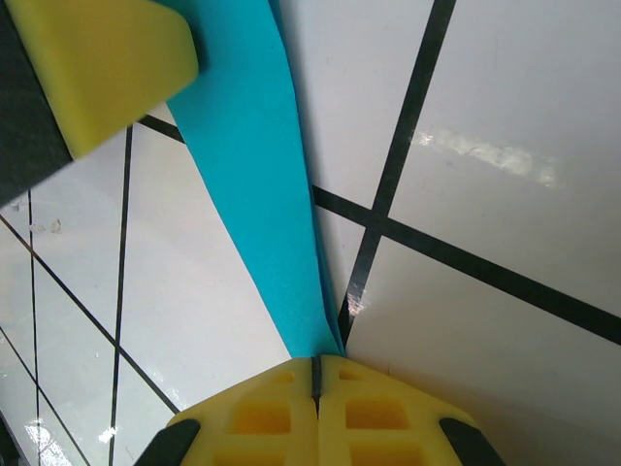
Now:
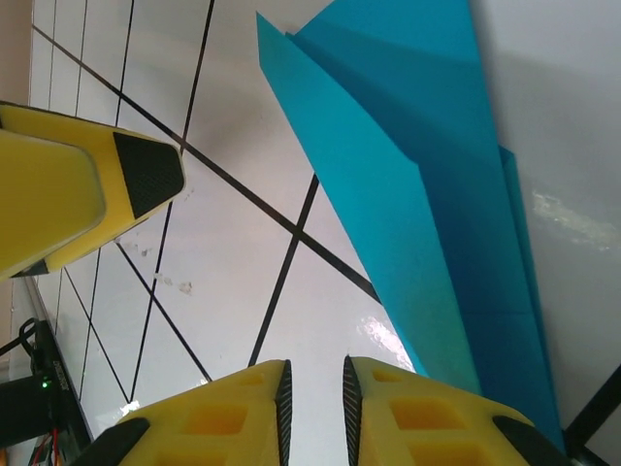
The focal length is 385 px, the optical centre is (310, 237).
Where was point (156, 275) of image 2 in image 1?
[31, 227]
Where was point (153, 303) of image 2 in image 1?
[34, 260]
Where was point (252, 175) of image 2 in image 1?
hidden
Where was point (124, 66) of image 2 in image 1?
out of view
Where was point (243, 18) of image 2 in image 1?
out of view
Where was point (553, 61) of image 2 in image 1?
out of view
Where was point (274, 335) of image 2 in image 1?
[132, 238]
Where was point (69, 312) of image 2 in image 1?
out of view
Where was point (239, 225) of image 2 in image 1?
hidden
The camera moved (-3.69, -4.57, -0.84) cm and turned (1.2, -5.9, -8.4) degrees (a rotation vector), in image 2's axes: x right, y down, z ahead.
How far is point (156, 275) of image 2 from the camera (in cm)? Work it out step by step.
In image 1: (31, 227)
Lens distortion: small
Corrected for the turn = (31, 227) rotated by (-1.2, 5.9, 8.4) degrees = (91, 200)
Parallax in y = 200 - 275 = -75 px
Pixels from centre = 200 - 237 = -37 px
Depth = (focal length * move down - pixels from centre * move ahead) / parallax = (385 * (-4.57) - (-37) * (-0.84)) / (-75) = (-1759.45 - 31.08) / (-75) = -1790.53 / (-75) = 23.9 cm
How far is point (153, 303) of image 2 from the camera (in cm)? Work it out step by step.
In image 1: (34, 260)
Lens distortion: small
Corrected for the turn = (34, 260) rotated by (-1.2, 5.9, 8.4) degrees = (89, 231)
Parallax in y = 231 - 303 = -72 px
Pixels from centre = 231 - 237 = -6 px
Depth = (focal length * move down - pixels from centre * move ahead) / parallax = (385 * (-4.57) - (-6) * (-0.84)) / (-72) = (-1759.45 - 5.04) / (-72) = -1764.49 / (-72) = 24.5 cm
